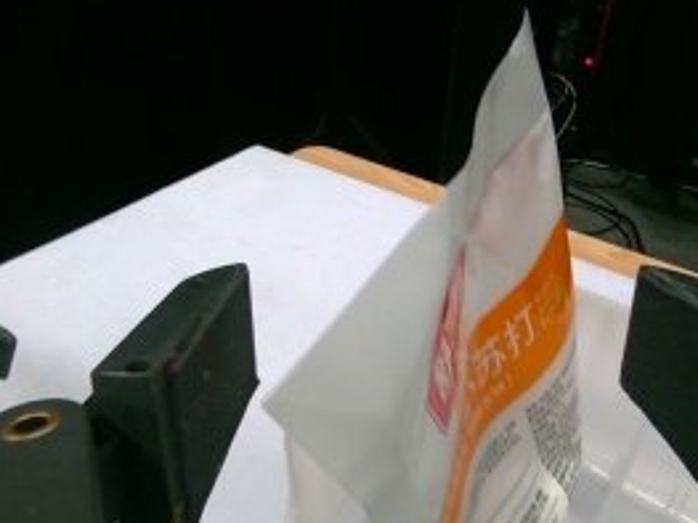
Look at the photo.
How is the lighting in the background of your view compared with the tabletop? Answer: The background is very dark, while the tabletop is brightly lit.
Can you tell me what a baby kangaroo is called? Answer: A baby kangaroo is called a joey.
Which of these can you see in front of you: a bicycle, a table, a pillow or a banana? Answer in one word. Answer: Table
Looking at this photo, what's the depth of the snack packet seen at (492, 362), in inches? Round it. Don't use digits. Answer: seven inches
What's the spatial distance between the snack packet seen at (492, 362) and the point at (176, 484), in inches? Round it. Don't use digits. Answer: four inches
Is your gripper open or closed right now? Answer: My gripper is open, with its two jaws apart.
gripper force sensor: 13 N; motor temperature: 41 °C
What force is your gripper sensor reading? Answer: 13 N
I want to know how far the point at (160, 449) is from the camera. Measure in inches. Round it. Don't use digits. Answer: three inches
